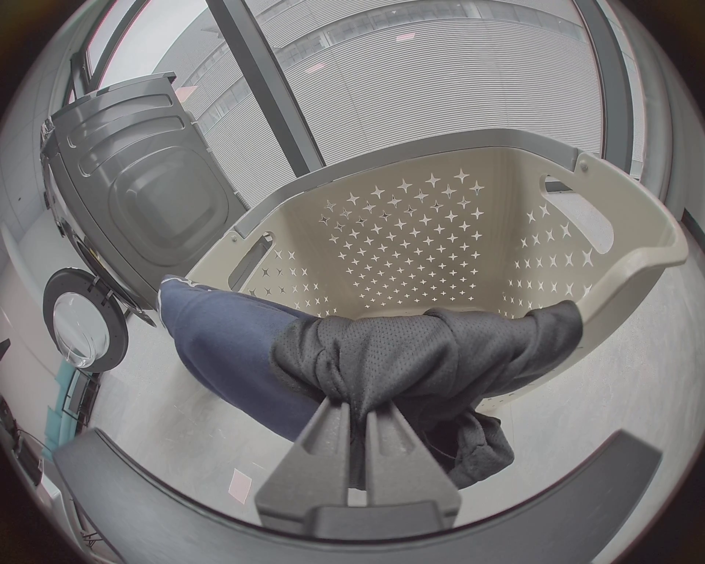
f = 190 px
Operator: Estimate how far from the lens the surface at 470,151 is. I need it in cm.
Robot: I'd say 18.8 cm.
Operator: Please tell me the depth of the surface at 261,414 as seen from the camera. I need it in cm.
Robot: The surface at 261,414 sits about 9.7 cm away.
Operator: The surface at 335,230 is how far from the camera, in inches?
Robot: I'd estimate 12.7 in.
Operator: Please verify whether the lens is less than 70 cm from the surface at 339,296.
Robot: yes
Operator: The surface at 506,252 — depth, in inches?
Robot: Roughly 9.6 in.
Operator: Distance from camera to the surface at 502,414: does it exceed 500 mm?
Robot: no
